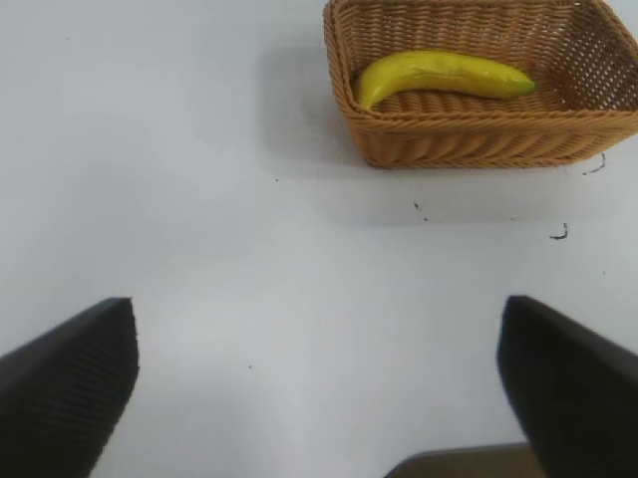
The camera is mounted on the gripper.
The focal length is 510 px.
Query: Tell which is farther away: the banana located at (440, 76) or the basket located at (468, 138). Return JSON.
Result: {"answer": "banana"}
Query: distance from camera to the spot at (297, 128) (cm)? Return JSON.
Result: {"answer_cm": 45.8}
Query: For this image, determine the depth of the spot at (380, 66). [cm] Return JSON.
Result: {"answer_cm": 44.7}
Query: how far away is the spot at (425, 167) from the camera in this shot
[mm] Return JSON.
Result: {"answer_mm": 433}
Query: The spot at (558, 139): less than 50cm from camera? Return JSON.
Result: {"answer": true}
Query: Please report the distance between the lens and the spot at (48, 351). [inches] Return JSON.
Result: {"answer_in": 3.6}
